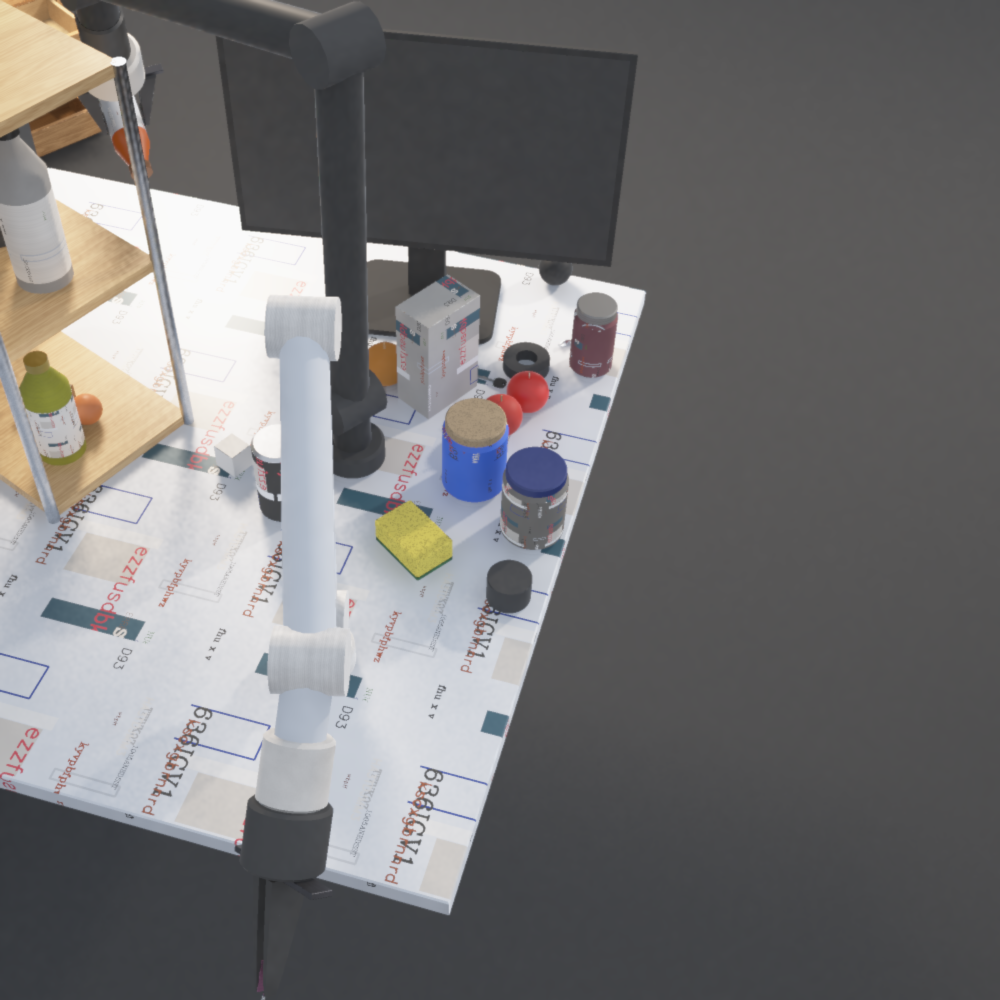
[request] In this picture, how far from the camera is the box seen at x=437, y=345 (meters)?
[reply] 1.77
[request] depth of the sponge seen at x=414, y=540
Report lengths in meters.
[reply] 1.66
[request] Would the jar seen at x=593, y=334 be more than 4 m from the camera in this shot? (yes/no)
[reply] No.
[request] Can you tell how far pixel x=359, y=531 is from the camera (meters)?
[reply] 1.71
[request] At what distance from the camera does pixel x=781, y=507 appear (meters)?
[reply] 2.62
[request] How much distance separates the camera from pixel x=105, y=419 (meters)?
[reply] 1.81
